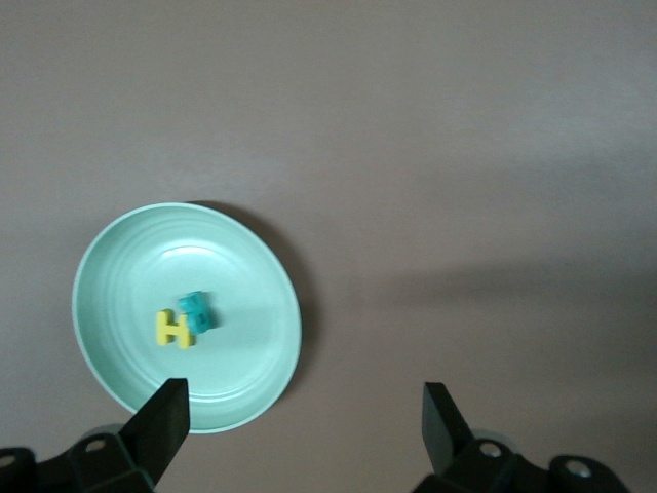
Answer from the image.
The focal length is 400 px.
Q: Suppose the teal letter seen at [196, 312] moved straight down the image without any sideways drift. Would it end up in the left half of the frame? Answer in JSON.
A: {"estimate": "yes"}
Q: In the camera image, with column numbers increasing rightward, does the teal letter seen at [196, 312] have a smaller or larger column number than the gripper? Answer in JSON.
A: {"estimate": "smaller"}
